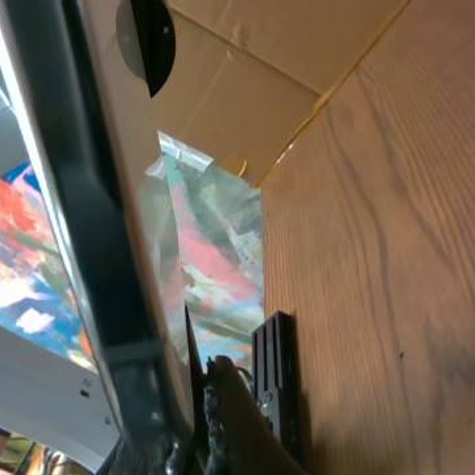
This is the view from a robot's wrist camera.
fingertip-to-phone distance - 0.060 meters
